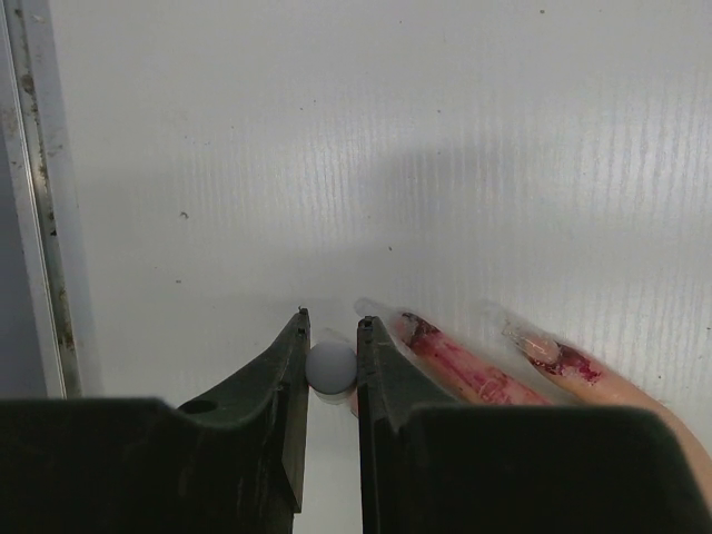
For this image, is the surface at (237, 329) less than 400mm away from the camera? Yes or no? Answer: yes
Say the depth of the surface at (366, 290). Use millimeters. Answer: 181mm
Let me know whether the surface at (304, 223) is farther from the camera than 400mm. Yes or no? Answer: no
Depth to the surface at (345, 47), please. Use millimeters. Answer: 165mm
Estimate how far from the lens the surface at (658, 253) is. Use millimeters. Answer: 170mm
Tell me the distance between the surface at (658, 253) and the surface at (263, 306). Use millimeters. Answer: 161mm
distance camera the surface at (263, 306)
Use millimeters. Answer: 185mm
